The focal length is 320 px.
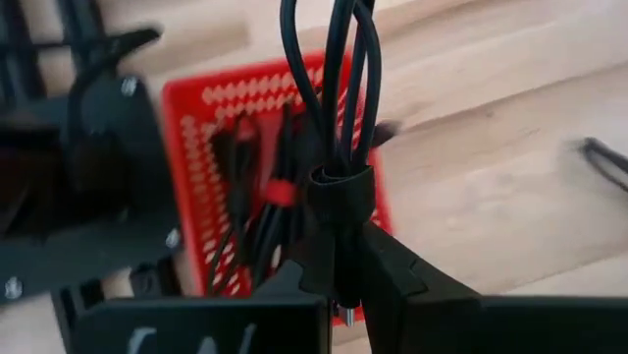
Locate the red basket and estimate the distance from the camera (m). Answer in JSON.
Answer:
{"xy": [211, 108], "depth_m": 0.202}

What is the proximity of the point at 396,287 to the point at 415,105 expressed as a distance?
0.662 ft

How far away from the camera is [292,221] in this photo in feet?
0.655

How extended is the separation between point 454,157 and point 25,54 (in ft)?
1.038

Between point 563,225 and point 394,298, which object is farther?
point 563,225

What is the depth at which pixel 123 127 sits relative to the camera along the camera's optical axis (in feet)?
0.695

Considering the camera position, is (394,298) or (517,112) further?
(517,112)

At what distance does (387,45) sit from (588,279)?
23.5 centimetres

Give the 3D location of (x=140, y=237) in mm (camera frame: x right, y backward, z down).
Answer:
(-117, -211, 38)

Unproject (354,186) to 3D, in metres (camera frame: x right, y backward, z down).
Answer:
(0.012, -0.097, 0.002)

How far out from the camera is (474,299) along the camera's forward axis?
3.8 centimetres

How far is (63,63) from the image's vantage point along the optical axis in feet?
0.751

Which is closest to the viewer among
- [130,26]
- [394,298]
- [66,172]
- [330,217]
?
[394,298]

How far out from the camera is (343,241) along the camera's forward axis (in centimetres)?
9.6

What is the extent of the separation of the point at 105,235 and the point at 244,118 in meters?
0.121

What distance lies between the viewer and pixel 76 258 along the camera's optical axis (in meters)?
0.208

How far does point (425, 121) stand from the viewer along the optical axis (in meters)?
0.240

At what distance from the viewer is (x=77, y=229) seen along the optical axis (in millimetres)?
198
